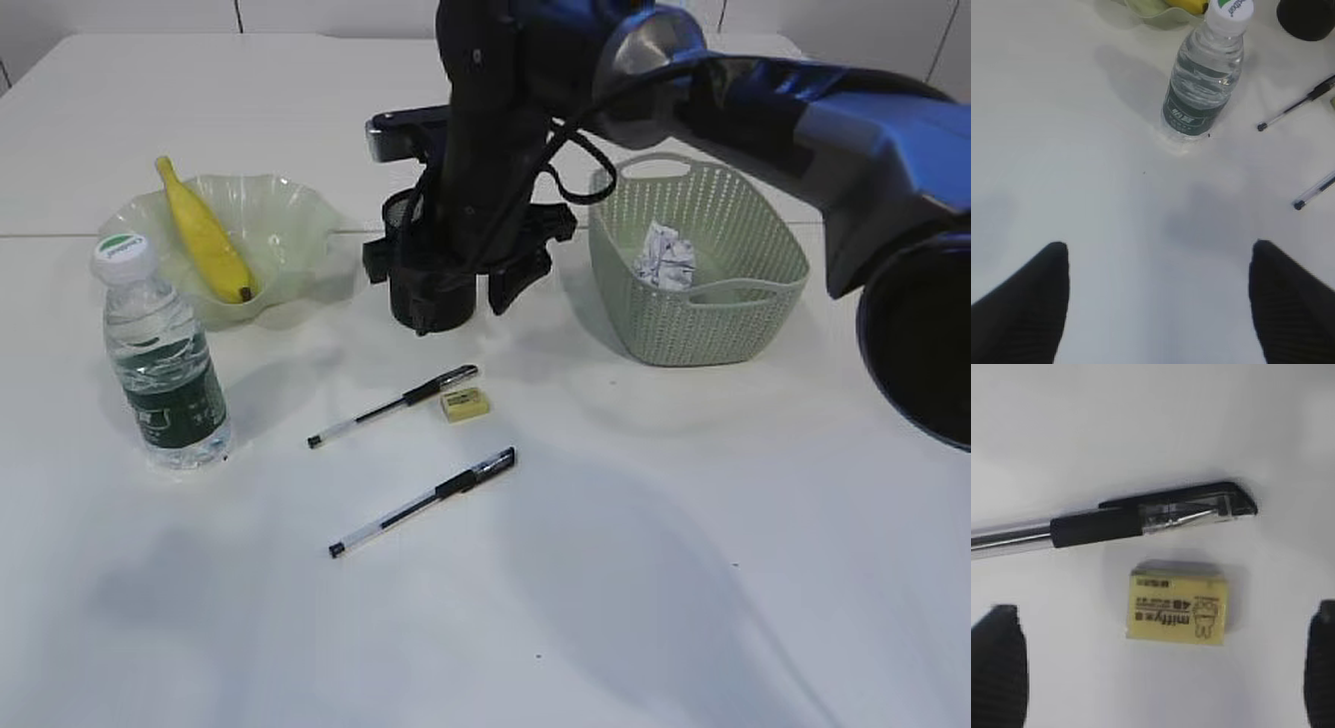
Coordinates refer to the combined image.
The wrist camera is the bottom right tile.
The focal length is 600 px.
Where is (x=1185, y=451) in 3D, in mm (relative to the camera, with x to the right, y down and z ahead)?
(11, -32, 199)

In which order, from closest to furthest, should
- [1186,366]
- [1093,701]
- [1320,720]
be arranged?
[1320,720] < [1186,366] < [1093,701]

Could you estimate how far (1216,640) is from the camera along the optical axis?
19.7 cm

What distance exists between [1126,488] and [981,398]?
0.191 feet

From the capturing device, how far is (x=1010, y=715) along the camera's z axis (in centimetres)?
11.1

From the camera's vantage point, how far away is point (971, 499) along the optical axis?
0.208 meters

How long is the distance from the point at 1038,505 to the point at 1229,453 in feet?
0.222

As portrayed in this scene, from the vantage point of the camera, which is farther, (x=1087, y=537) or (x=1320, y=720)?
(x=1087, y=537)

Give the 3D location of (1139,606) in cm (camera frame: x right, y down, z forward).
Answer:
(-0.4, 2.0, 19.7)

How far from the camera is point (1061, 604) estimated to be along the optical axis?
0.211 meters

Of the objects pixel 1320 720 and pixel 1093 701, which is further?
pixel 1093 701

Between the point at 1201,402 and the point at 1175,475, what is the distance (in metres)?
0.026

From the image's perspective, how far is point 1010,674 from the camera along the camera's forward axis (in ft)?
0.361

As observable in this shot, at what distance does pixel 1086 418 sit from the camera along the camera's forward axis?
0.657ft

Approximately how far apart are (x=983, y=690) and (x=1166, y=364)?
132mm

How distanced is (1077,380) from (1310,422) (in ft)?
0.260

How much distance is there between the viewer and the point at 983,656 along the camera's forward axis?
0.319 ft

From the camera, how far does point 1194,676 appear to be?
211 millimetres

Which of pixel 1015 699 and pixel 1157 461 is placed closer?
pixel 1015 699

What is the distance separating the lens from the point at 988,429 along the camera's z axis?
203 millimetres

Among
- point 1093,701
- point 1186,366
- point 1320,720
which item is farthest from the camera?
point 1093,701

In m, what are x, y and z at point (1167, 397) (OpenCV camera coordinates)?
(0.005, -0.050, 0.197)

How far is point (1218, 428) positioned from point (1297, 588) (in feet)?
0.199
